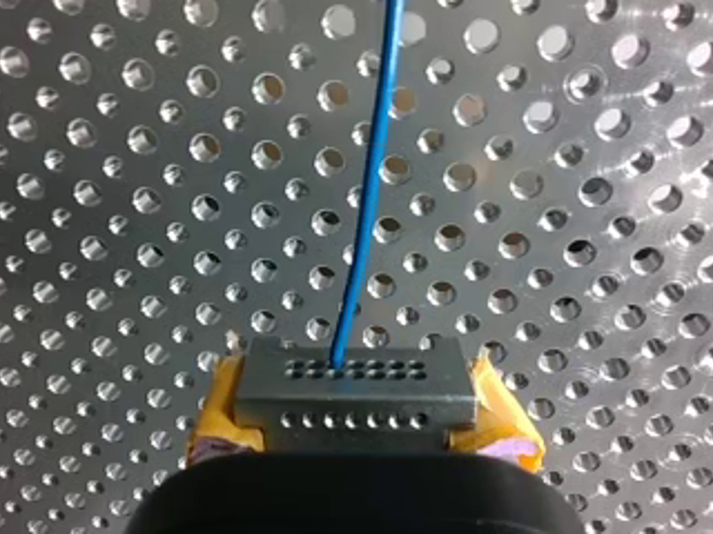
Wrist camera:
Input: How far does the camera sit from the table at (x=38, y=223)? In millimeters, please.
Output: Roughly 230 mm from the viewpoint.
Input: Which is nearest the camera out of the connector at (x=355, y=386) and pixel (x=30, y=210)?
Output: It looks like the connector at (x=355, y=386) is nearer.
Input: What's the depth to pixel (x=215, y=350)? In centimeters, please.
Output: Around 24.4 cm.
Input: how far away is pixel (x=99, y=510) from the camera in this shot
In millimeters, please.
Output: I'd say 286 mm.
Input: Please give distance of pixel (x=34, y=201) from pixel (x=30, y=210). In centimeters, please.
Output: It's about 0.4 cm.
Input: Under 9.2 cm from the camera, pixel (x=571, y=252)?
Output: Nope.
